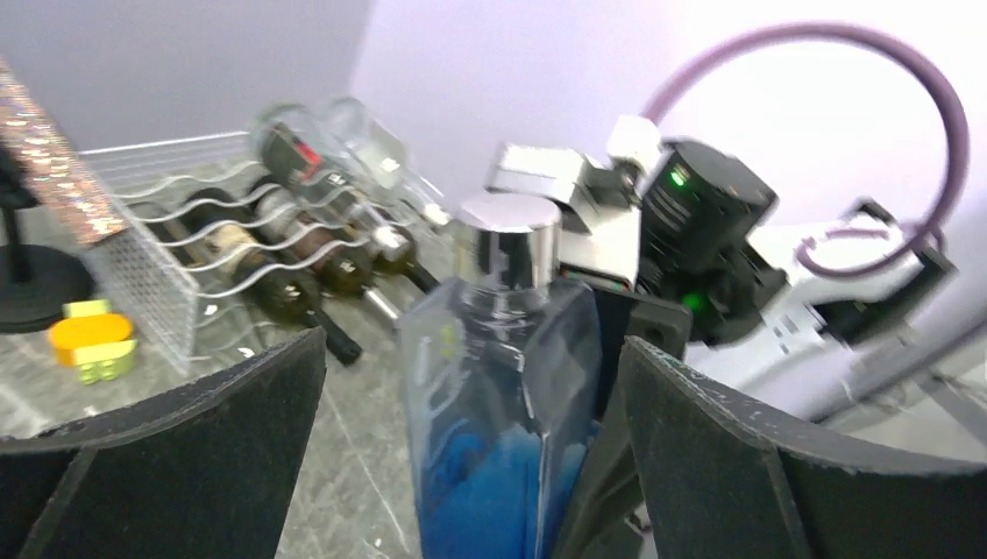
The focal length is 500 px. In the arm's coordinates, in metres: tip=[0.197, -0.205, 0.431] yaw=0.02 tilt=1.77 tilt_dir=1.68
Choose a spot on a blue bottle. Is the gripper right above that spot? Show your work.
Blue bottle: pixel (498, 337)
Spot straight below the gripper: (438, 397)
Offset right in the image ≈ 0.009 m
Offset up in the image ≈ 0.006 m
Image right, in the arm's axes = (cos(yaw), sin(yaw)) = (cos(0.02), sin(0.02)) = (1.000, 0.020)
Image up, in the arm's axes = (-sin(yaw), cos(yaw)) = (-0.020, 1.000)
Move = offset right × image right + offset up × image up = 0.009 × (1.000, 0.020) + 0.006 × (-0.020, 1.000) = (0.009, 0.006) m
Target = tip + move = (0.197, -0.205) + (0.009, 0.006) = (0.206, -0.199) m
Length of the move = √(0.009² + 0.006²) = 0.011 m
Lined up (within 0.02 m)? 0.011 < 0.02, so yes
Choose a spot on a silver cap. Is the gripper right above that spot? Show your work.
Silver cap: pixel (509, 224)
Spot straight below the gripper: (438, 397)
Offset right in the image ≈ 0.001 m
Offset up in the image ≈ 0.026 m
Image right, in the arm's axes = (cos(yaw), sin(yaw)) = (cos(0.02), sin(0.02)) = (1.000, 0.020)
Image up, in the arm's axes = (-sin(yaw), cos(yaw)) = (-0.020, 1.000)
Move = offset right × image right + offset up × image up = 0.001 × (1.000, 0.020) + 0.026 × (-0.020, 1.000) = (0.000, 0.026) m
Target = tip + move = (0.197, -0.205) + (0.000, 0.026) = (0.197, -0.179) m
Length of the move = √(0.000² + 0.026²) = 0.026 m
Lined up (within 0.02 m)? 0.026 ≥ 0.02, so no
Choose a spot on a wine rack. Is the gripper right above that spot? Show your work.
Wine rack: pixel (190, 313)
Spot straight below the gripper: (438, 397)
Offset right in the image ≈ -0.169 m
Offset up in the image ≈ 0.238 m
Image right, in the arm's axes = (cos(yaw), sin(yaw)) = (cos(0.02), sin(0.02)) = (1.000, 0.020)
Image up, in the arm's axes = (-sin(yaw), cos(yaw)) = (-0.020, 1.000)
Move = offset right × image right + offset up × image up = -0.169 × (1.000, 0.020) + 0.238 × (-0.020, 1.000) = (-0.174, 0.235) m
Target = tip + move = (0.197, -0.205) + (-0.174, 0.235) = (0.023, 0.030) m
Length of the move = √((-0.174)² + 0.235²) = 0.292 m
Lined up (within 0.02 m)? 0.292 ≥ 0.02, so no
